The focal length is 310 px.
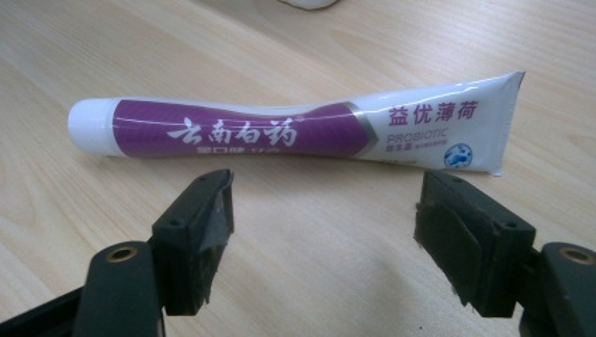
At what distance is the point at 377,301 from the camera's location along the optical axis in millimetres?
118

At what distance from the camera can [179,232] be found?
6.5 cm

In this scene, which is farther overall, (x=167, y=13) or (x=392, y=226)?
(x=167, y=13)

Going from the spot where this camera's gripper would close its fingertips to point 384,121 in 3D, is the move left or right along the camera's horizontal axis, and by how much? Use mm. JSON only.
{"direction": "right", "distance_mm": 26}

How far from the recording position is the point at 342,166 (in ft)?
0.488

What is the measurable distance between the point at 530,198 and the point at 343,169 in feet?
0.280

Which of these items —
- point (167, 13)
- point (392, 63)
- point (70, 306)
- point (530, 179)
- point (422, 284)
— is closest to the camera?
point (70, 306)

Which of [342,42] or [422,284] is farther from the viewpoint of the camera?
[342,42]

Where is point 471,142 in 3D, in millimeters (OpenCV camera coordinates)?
(77, -12, 134)

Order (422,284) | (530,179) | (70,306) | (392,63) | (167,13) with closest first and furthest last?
(70,306) < (422,284) < (530,179) < (392,63) < (167,13)

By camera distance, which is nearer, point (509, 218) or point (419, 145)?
point (509, 218)

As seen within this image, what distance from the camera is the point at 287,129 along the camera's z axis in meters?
0.124

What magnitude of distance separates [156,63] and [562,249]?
0.209 metres

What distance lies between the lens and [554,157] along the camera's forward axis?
0.148m

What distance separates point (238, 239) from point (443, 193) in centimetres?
8.5

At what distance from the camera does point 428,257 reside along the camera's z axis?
12.6cm

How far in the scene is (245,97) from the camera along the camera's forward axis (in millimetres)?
174

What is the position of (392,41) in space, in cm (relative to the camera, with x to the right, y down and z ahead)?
(6.2, -8.2, 19.5)

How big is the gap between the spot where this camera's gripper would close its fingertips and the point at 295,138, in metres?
0.026

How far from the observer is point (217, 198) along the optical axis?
0.083 meters

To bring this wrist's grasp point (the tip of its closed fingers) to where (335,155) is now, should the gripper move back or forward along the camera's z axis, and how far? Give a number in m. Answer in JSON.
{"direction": "forward", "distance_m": 0.022}

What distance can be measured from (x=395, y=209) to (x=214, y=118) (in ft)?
0.291

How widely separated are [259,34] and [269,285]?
159mm

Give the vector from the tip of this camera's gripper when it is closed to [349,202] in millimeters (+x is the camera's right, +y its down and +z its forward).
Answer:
(15, 7, 27)

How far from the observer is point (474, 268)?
7.2 centimetres

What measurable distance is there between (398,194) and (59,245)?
0.503ft

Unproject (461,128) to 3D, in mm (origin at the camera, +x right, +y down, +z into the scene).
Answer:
(71, -18, 130)
